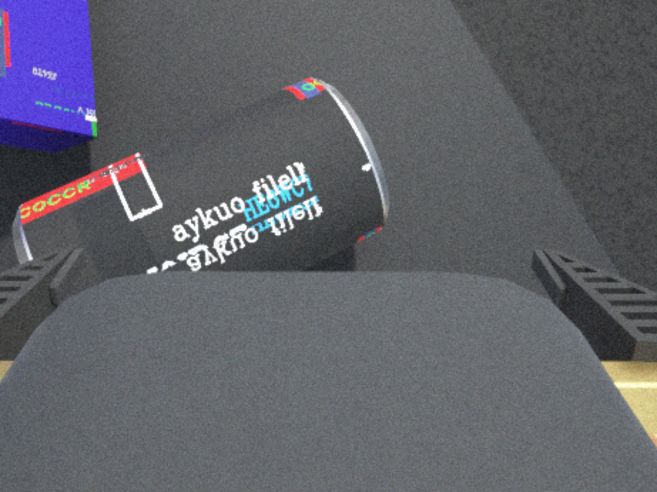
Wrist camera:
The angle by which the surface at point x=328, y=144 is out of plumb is 89 degrees.
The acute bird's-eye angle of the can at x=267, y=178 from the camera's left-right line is 28 degrees.
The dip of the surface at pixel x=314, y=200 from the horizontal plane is 26 degrees.
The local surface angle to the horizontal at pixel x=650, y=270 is 0 degrees.
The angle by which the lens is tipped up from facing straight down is 11 degrees.
